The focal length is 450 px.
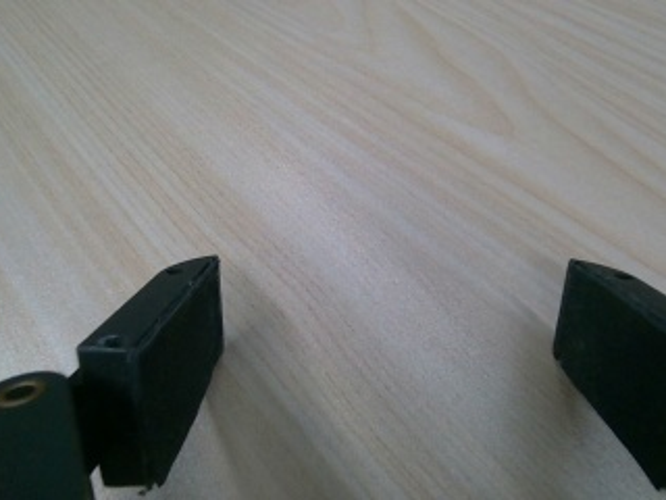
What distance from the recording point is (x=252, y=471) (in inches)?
3.59

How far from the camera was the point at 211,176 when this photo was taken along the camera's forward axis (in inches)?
5.06

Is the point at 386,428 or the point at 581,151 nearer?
the point at 386,428

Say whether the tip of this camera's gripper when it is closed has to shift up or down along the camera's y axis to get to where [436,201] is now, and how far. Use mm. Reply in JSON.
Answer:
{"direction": "up", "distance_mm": 20}

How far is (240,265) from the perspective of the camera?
114mm

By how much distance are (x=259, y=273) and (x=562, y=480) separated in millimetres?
79

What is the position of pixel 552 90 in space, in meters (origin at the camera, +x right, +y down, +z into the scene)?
(0.070, -0.051, 0.142)

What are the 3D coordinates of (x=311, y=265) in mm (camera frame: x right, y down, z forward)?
(-5, 4, 113)

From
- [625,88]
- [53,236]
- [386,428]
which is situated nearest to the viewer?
[386,428]

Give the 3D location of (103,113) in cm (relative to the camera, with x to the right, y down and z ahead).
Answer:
(-7.2, -4.2, 14.2)

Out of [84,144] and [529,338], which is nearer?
[529,338]

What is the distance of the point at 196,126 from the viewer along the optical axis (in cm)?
13.8

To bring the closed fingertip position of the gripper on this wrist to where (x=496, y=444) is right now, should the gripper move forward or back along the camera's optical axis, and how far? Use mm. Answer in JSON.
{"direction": "back", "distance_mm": 20}

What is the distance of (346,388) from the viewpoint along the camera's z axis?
99 millimetres

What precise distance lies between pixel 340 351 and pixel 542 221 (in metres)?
0.064

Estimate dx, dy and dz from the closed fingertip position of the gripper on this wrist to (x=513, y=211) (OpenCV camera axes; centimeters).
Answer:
(3.7, -1.7, 0.8)

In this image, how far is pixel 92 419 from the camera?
0.202 feet

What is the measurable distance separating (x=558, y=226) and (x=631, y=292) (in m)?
0.052

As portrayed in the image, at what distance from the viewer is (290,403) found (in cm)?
9.8

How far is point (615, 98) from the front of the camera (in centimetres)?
14.0

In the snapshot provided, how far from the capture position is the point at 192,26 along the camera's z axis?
163mm

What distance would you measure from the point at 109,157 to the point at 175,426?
92 millimetres

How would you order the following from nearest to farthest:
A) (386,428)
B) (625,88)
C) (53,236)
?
(386,428) → (53,236) → (625,88)

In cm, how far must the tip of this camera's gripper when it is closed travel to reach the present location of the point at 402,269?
0.6

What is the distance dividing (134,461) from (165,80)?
124 mm

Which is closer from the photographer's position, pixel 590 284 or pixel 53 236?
pixel 590 284

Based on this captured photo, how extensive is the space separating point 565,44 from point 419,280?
10.7 cm
